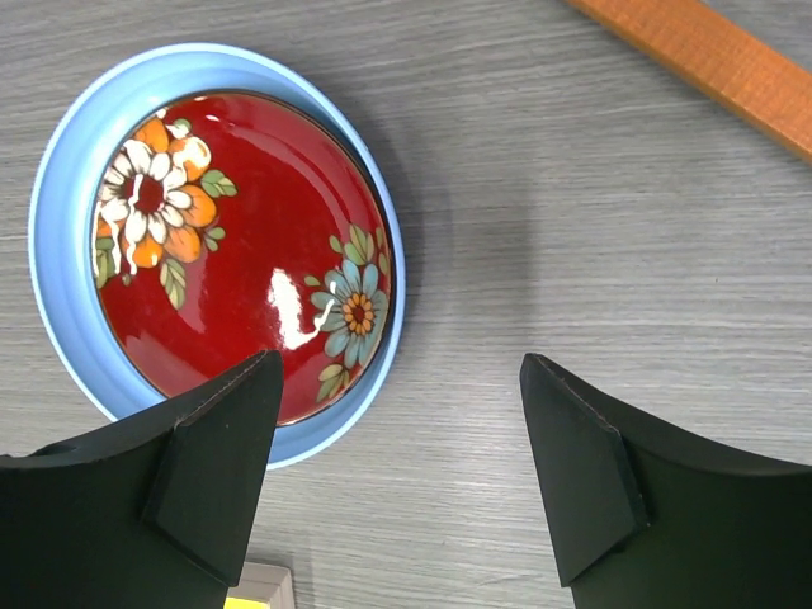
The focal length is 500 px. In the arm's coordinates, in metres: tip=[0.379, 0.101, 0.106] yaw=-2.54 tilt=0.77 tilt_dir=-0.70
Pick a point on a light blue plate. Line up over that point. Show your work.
Light blue plate: at (64, 204)
Where the gripper would land: (448, 317)
Error right in the image: about -0.191 m
Error up in the image: about 0.052 m
Image right, in the arm's axes = (cos(yaw), sin(yaw)) = (cos(-2.54), sin(-2.54)) = (-0.824, -0.566)
Image up, in the arm's axes = (-sin(yaw), cos(yaw)) = (0.566, -0.824)
Move = error right * image right + error up * image up = -0.191 * (-0.824, -0.566) + 0.052 * (0.566, -0.824) = (0.187, 0.065) m
New position = tip + move = (0.379, 0.101) + (0.187, 0.065) = (0.566, 0.166) m
Distance to move = sqrt(0.187^2 + 0.065^2) = 0.198 m
Lined up already (within 0.02 m)? 0.198 >= 0.02, so no
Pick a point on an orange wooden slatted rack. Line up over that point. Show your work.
Orange wooden slatted rack: at (711, 57)
Where the gripper would land: (448, 317)
Error right in the image: about 0.094 m
Error up in the image: about 0.100 m
Image right, in the arm's axes = (cos(yaw), sin(yaw)) = (cos(-2.54), sin(-2.54)) = (-0.824, -0.566)
Image up, in the arm's axes = (-sin(yaw), cos(yaw)) = (0.566, -0.824)
Move = error right * image right + error up * image up = 0.094 * (-0.824, -0.566) + 0.100 * (0.566, -0.824) = (-0.021, -0.136) m
New position = tip + move = (0.379, 0.101) + (-0.021, -0.136) = (0.358, -0.035) m
Distance to move = sqrt((-0.021)^2 + (-0.136)^2) = 0.138 m
Lined up already (within 0.02 m)? 0.138 >= 0.02, so no
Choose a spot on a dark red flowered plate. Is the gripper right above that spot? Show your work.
Dark red flowered plate: at (230, 242)
Where the gripper would land: (448, 317)
Error right in the image: about -0.102 m
Error up in the image: about 0.034 m
Image right, in the arm's axes = (cos(yaw), sin(yaw)) = (cos(-2.54), sin(-2.54)) = (-0.824, -0.566)
Image up, in the arm's axes = (-sin(yaw), cos(yaw)) = (0.566, -0.824)
Move = error right * image right + error up * image up = -0.102 * (-0.824, -0.566) + 0.034 * (0.566, -0.824) = (0.103, 0.030) m
New position = tip + move = (0.379, 0.101) + (0.103, 0.030) = (0.482, 0.131) m
Distance to move = sqrt(0.103^2 + 0.030^2) = 0.107 m
Lined up (within 0.02 m)? 0.107 >= 0.02, so no
